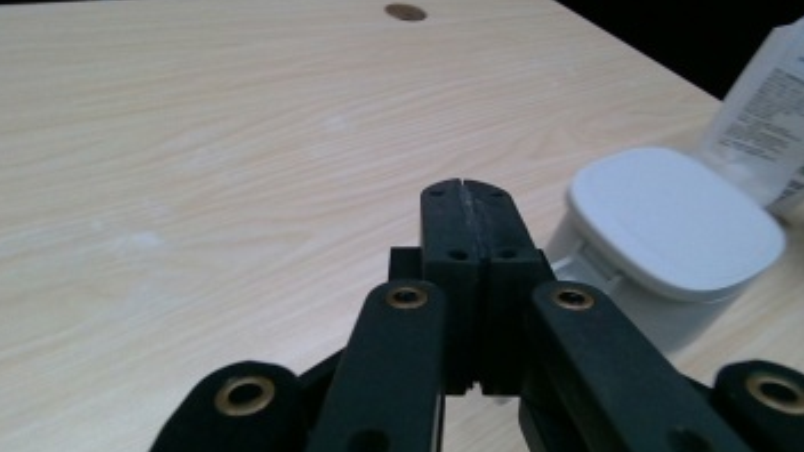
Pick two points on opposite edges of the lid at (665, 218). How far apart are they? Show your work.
True size ≈ 7.2 cm
Endpoints: (594, 162), (745, 280)
Size in pixels = √((745 − 594)² + (280 − 162)²) = 192 px
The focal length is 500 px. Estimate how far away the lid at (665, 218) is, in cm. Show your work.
Depth = focal length × true size / size in pixels = 500 × 7.2 / 192 = 18.8 cm
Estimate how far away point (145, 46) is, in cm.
42.2
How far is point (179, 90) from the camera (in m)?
0.386
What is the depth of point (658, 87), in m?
0.563
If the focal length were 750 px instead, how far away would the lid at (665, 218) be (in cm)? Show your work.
Depth = focal length × true size / size in pixels = 750 × 7.2 / 192 = 28.1 cm
